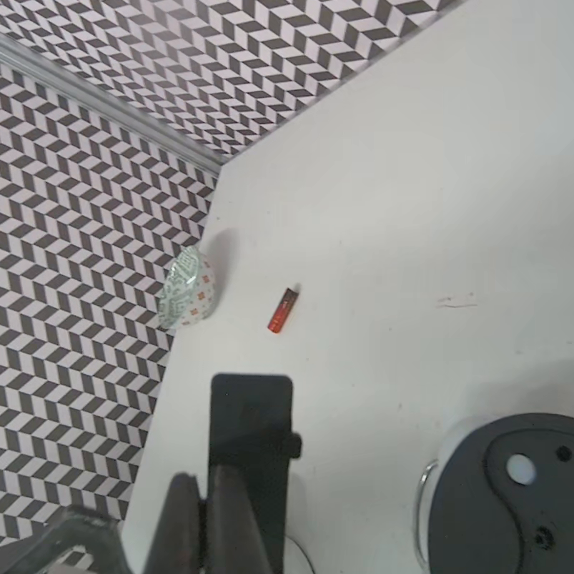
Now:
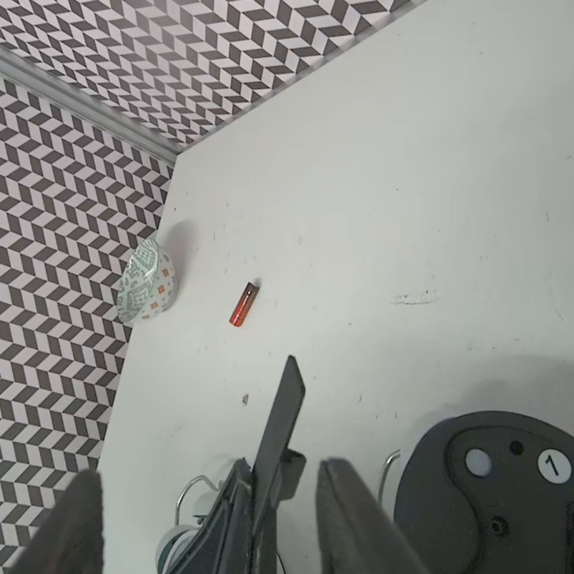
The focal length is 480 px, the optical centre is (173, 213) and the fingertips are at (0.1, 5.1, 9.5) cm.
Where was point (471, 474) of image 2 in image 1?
[513, 482]
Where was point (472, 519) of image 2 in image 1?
[514, 529]
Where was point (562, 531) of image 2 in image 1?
out of view
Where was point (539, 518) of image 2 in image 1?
out of view
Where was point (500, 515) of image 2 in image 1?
[544, 525]
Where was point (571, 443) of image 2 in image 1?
out of view
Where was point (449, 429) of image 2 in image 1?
[489, 433]
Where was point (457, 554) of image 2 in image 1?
[499, 567]
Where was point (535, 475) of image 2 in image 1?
out of view
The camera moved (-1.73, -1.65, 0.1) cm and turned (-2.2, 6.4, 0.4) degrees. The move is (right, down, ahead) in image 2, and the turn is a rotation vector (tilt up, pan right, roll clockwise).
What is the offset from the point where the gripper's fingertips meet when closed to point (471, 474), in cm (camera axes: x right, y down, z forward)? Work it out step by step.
In image 1: (513, 482)
Lens distortion: small
Without the rotation = (513, 482) rotated by (2.2, -6.4, -0.4) degrees = (434, 439)
Parallax in x = 434 - 471 = -37 px
Pixels from centre = 434 - 173 = 261 px
Depth = (focal length * move right - pixels from centre * move ahead) / parallax = (480 * (-1.73) - 261 * 0.1) / (-37) = (-830.4 - 26.1) / (-37) = -856.5 / (-37) = 23.1 cm
Right of the camera ~ 14.3 cm
Down from the camera ~ 11.7 cm
From the fingertips = (right, down, depth) - fingertips = (14.3, 11.7, 23.1) - (0.1, 5.1, 9.5) = (14.2, 6.6, 13.6) cm
Between the fingers? no
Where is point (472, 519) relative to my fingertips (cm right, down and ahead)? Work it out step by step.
In image 1: (514, 529)
Lens distortion: small
Without the rotation = (514, 529) rotated by (2.2, -6.4, -0.4) degrees = (434, 481)
Parallax in x = 434 - 472 = -38 px
Pixels from centre = 434 - 173 = 261 px
Depth = (focal length * move right - pixels from centre * move ahead) / parallax = (480 * (-1.73) - 261 * 0.1) / (-38) = (-830.4 - 26.1) / (-38) = -856.5 / (-38) = 22.5 cm
Right of the camera ~ 14.0 cm
Down from the camera ~ 13.4 cm
From the fingertips = (right, down, depth) - fingertips = (14.0, 13.4, 22.5) - (0.1, 5.1, 9.5) = (13.9, 8.3, 13.0) cm
Between the fingers? no
